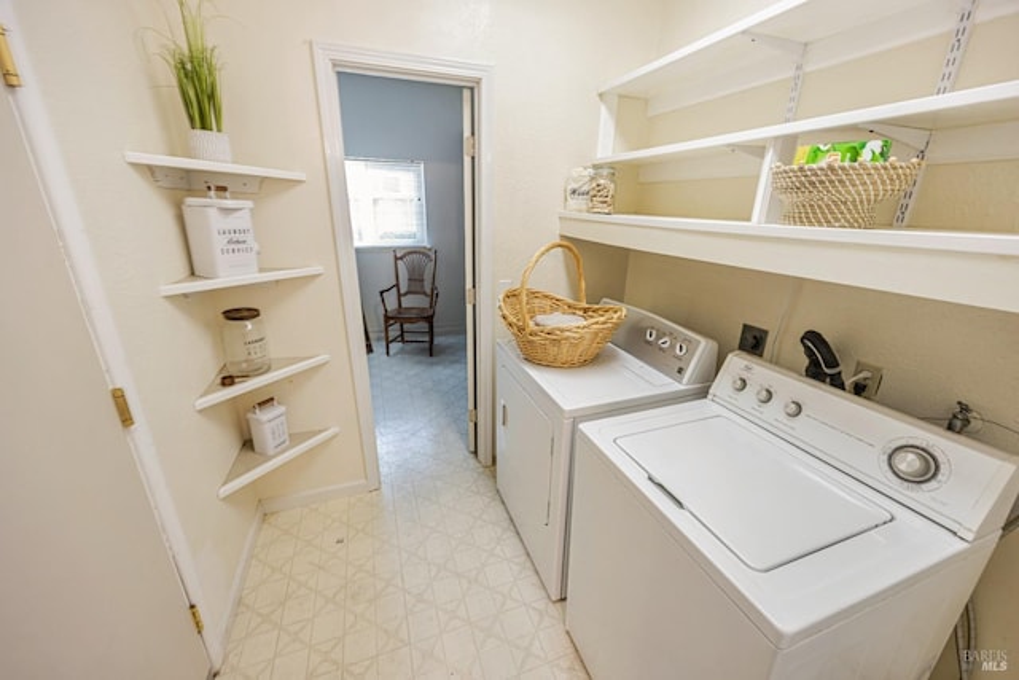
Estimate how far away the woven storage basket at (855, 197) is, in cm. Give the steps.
Opposite edges: (771, 176), (920, 171)
True size ~ 32.7 cm
Size in pixels = sqrt((920 - 771)**2 + (176 - 171)**2) = 149 px
Focal length ~ 390 px
Depth = focal length * true size / size in pixels = 390 * 32.7 / 149 = 85.6 cm
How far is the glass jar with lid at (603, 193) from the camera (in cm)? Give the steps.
Opposite edges: (603, 166), (600, 214)
True size ~ 21.8 cm
Size in pixels = sqrt((603 - 600)**2 + (214 - 166)**2) = 48 px
Depth = focal length * true size / size in pixels = 390 * 21.8 / 48 = 177.1 cm
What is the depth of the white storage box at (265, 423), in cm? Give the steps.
Opposite edges: (268, 397), (268, 456)
True size ~ 26.1 cm
Size in pixels = 456 - 397 = 59 px
Depth = focal length * true size / size in pixels = 390 * 26.1 / 59 = 172.5 cm
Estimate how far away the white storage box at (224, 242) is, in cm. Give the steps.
Opposite edges: (219, 198), (219, 278)
True size ~ 27.3 cm
Size in pixels = 278 - 198 = 80 px
Depth = focal length * true size / size in pixels = 390 * 27.3 / 80 = 133.1 cm
